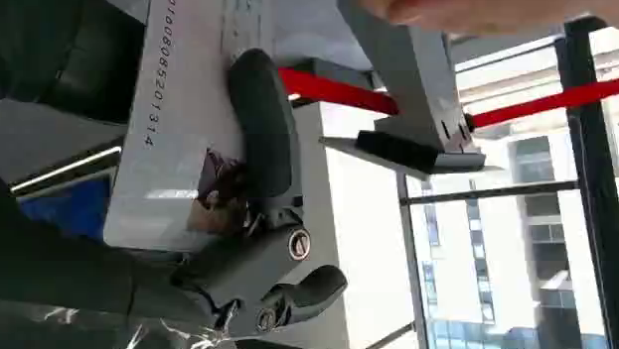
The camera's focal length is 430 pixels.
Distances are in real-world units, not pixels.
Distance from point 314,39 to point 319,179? 3.0 feet.
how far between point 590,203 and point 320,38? 6.3 feet.
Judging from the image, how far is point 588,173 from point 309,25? 6.3 feet.
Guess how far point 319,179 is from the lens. 9.1 feet.
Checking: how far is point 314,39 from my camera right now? 9.2 feet.
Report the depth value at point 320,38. 9.2 feet.
